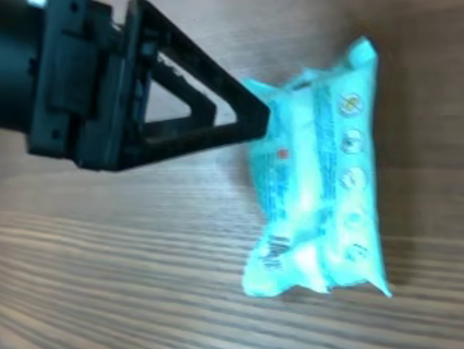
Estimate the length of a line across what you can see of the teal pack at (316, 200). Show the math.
Actual size ≈ 11.9 cm
Opposite edges: (316, 71), (316, 291)
Size in pixels = 291 − 71 = 220 px
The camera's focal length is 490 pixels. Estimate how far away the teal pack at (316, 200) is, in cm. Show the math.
Depth = focal length × actual size ÷ size in pixels = 490 × 11.9 ÷ 220 = 26.5 cm
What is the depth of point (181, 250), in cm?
33.7
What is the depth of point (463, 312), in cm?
23.5
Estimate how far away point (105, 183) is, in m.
0.384
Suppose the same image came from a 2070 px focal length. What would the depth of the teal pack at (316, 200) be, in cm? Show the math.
Depth = focal length × actual size ÷ size in pixels = 2070 × 11.9 ÷ 220 = 112.0 cm
